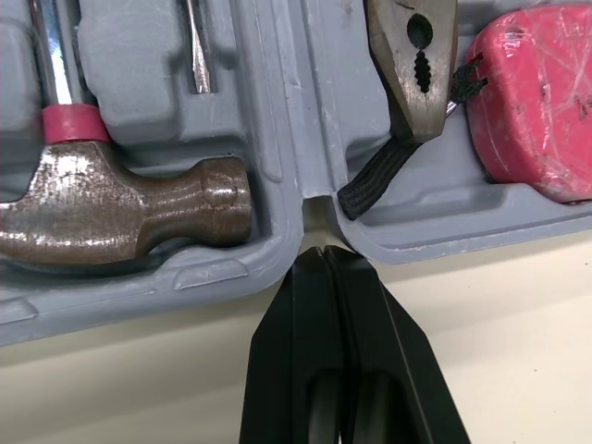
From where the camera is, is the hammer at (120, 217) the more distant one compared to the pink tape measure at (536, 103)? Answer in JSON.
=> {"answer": false}
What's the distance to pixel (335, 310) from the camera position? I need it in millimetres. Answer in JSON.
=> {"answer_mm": 72}
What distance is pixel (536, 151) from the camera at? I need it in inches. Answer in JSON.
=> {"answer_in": 3.8}
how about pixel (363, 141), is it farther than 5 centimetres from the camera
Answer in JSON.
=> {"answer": true}
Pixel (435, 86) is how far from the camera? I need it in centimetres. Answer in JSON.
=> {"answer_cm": 9.4}
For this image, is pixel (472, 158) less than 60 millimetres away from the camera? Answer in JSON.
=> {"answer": false}
